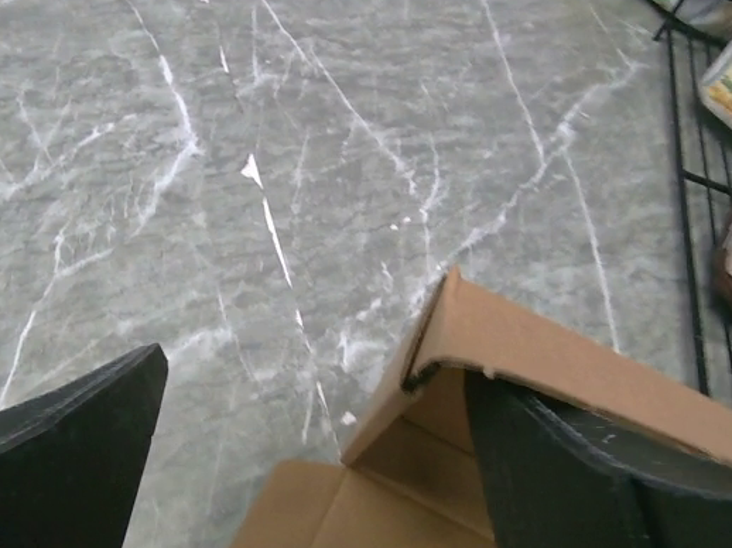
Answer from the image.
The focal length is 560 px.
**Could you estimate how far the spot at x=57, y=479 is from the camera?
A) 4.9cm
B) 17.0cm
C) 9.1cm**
C

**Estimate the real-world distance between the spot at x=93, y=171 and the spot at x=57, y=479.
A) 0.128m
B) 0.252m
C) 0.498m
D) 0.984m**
B

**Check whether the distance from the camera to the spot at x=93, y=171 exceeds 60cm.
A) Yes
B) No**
B

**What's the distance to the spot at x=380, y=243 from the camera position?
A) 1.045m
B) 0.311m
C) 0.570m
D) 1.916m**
B

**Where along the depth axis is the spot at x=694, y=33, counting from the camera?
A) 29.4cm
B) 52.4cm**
B

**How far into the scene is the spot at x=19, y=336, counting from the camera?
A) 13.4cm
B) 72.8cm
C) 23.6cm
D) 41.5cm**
C

